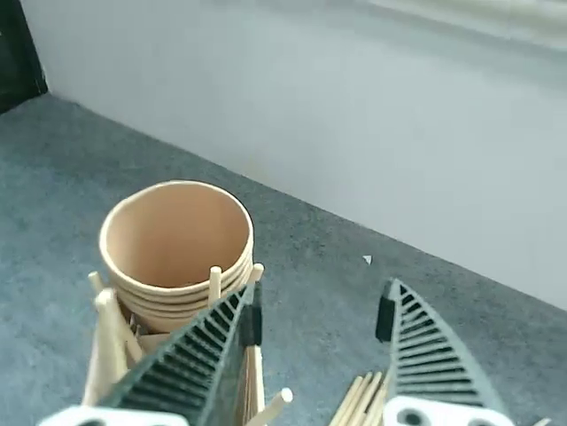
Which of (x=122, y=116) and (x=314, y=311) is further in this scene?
(x=122, y=116)

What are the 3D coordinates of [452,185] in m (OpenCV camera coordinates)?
(0.159, -0.028, 0.407)

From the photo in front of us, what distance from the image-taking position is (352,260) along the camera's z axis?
17.71 inches

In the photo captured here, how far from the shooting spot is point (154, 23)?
478 mm

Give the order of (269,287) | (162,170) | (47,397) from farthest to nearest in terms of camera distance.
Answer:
(162,170) → (269,287) → (47,397)

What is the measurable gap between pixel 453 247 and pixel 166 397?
0.42m

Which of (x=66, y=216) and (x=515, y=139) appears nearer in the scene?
(x=515, y=139)

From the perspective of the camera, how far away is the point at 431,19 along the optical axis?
0.32m

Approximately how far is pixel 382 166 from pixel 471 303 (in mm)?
169

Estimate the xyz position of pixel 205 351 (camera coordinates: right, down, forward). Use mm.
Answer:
(-21, 32, 93)

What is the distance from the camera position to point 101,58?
558 mm

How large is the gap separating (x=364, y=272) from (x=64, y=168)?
422 millimetres

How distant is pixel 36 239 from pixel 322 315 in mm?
325

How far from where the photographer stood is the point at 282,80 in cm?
43.5

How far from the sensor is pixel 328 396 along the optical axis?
0.33 m

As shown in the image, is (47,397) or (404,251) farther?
(404,251)

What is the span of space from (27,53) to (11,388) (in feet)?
1.72

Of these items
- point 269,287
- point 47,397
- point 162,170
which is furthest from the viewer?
point 162,170

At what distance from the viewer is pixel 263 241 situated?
0.46 metres

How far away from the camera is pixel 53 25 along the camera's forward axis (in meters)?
0.57

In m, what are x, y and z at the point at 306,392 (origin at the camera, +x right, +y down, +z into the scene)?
(0.009, 0.150, 0.335)

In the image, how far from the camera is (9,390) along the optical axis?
1.050ft

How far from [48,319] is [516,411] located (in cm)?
42.0
